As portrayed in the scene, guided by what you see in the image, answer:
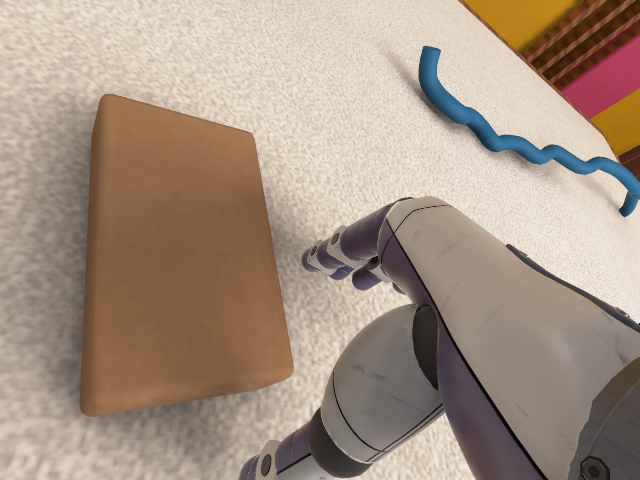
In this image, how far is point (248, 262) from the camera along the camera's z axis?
0.180 m

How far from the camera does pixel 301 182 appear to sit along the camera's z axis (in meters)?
0.280

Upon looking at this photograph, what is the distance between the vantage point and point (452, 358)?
3.21 inches

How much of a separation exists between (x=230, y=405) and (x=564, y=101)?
121.0cm

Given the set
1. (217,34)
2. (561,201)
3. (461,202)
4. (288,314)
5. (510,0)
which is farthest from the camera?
(510,0)

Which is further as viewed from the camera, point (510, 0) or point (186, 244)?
point (510, 0)

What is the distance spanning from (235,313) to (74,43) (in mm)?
188

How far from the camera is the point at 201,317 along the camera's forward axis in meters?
0.155

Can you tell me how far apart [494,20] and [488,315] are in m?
1.922

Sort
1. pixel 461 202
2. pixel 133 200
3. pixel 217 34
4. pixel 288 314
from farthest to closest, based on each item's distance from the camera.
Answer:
pixel 461 202
pixel 217 34
pixel 288 314
pixel 133 200

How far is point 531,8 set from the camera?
1.564 metres

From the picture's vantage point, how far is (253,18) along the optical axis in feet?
1.122

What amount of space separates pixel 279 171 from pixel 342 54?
0.692 ft

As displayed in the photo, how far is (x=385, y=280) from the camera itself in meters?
0.220

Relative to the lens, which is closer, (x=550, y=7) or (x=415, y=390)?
(x=415, y=390)

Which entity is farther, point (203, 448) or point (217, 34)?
point (217, 34)

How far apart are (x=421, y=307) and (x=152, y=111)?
0.523 feet

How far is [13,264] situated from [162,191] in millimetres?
65

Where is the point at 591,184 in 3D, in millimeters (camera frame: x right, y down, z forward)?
(563, -115, 793)

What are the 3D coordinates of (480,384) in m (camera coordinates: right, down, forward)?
(0.031, 0.028, 0.074)

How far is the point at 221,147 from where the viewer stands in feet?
0.666

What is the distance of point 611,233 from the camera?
0.710 m

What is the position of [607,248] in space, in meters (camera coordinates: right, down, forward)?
(0.490, 0.014, 0.652)
